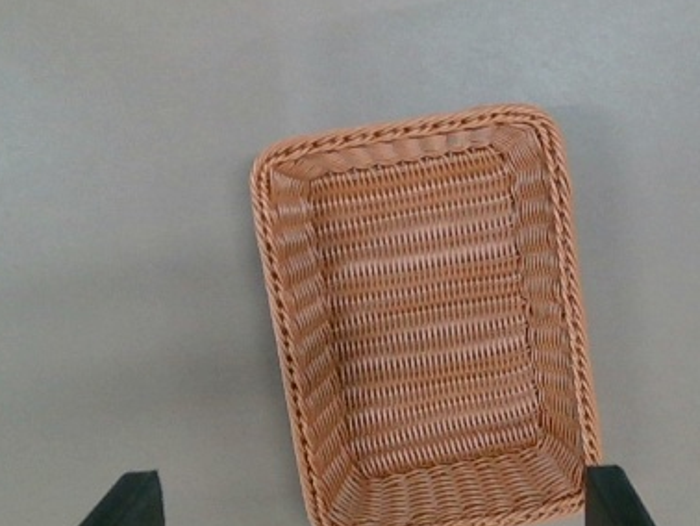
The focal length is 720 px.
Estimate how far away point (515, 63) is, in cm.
60.4
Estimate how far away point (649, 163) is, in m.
0.614
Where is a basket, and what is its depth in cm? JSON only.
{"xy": [415, 239], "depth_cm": 61.9}
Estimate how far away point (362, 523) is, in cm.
61.1
